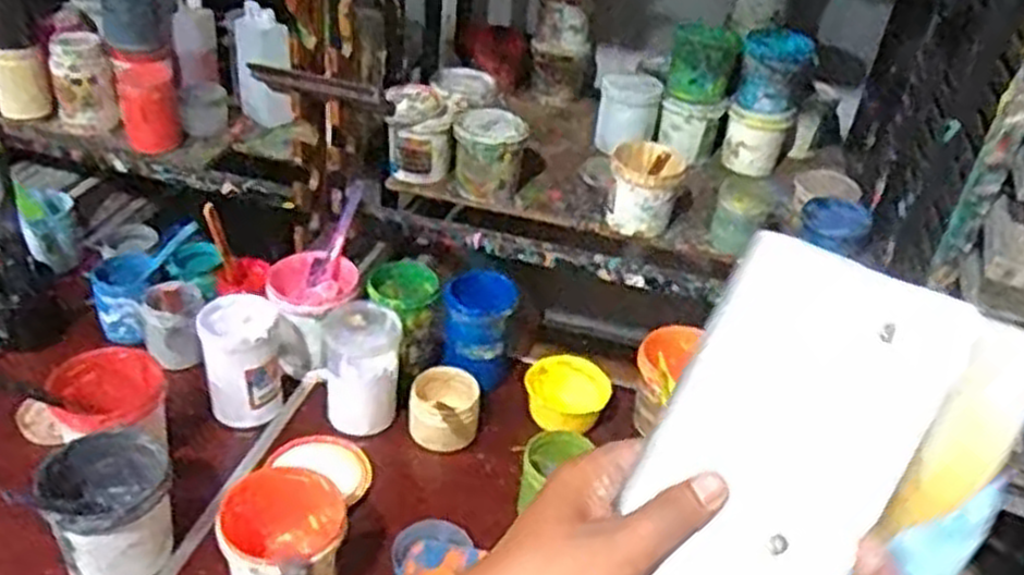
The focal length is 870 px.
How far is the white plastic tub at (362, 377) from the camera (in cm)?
114.1
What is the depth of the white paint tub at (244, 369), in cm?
113.8
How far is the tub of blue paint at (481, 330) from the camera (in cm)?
122.6
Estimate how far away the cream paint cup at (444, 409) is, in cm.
115.8
